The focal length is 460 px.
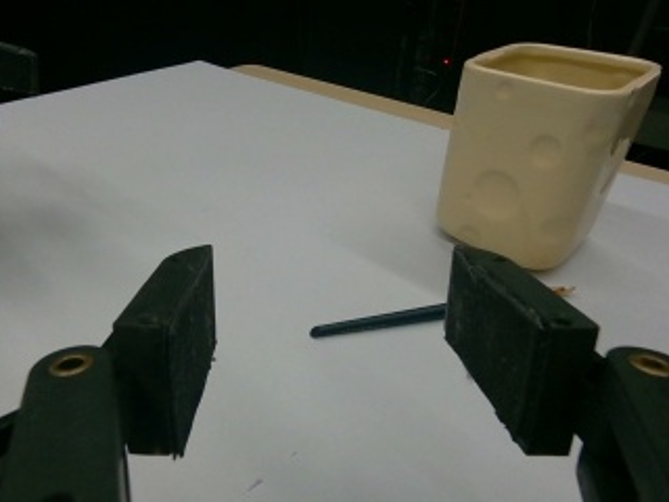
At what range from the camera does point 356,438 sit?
7.34 inches

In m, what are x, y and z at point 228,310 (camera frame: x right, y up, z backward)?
(-0.058, -0.032, -0.243)

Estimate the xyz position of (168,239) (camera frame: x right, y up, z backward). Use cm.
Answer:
(-11.1, 0.8, -29.3)

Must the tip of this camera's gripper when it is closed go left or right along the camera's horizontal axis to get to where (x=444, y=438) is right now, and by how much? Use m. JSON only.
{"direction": "right", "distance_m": 0.046}

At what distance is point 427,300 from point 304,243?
8.7 cm

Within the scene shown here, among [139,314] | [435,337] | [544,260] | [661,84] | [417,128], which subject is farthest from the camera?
[661,84]

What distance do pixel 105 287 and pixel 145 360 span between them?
8.33 inches

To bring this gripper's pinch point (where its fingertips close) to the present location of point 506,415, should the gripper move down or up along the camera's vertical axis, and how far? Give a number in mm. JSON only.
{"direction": "down", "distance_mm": 20}

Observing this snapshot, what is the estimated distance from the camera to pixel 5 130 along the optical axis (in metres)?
0.423

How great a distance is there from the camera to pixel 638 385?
0.067 metres

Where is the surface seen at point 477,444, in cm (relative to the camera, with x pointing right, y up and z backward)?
(5.7, -7.8, -18.8)

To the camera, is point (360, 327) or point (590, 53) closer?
point (360, 327)

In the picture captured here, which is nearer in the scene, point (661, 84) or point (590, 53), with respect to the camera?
point (590, 53)

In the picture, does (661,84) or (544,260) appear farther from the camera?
(661,84)

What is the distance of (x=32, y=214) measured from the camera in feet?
1.011

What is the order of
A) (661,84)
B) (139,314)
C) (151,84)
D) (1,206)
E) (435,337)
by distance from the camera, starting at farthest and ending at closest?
1. (661,84)
2. (151,84)
3. (1,206)
4. (435,337)
5. (139,314)

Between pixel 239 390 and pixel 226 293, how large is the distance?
6.7 centimetres

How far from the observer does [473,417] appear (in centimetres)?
19.8

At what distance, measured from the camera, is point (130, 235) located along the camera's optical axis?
0.969 feet

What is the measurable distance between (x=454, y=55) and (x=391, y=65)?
1.748ft

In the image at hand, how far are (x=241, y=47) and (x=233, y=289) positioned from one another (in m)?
1.549

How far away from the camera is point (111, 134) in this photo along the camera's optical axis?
1.404 feet

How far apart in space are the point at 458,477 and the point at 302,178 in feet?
0.831

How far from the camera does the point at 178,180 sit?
36.0 centimetres

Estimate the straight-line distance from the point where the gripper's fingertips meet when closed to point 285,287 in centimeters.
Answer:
15.1

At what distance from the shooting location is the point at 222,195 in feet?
1.128

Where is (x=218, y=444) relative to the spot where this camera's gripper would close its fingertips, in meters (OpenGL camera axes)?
(-0.046, -0.070, -0.067)
